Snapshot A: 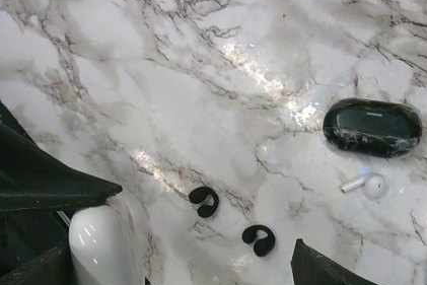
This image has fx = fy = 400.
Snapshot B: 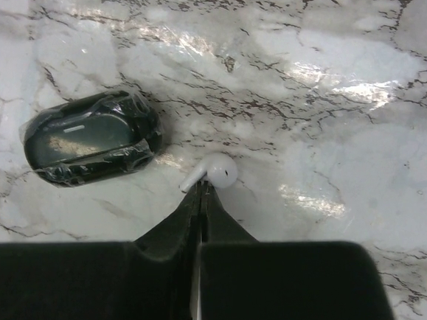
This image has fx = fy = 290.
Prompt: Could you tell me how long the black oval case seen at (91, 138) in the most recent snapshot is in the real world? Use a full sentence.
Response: The true length of the black oval case seen at (91, 138) in the most recent snapshot, not its pixel size, is 6.4 cm.

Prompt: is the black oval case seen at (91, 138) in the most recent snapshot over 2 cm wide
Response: Yes

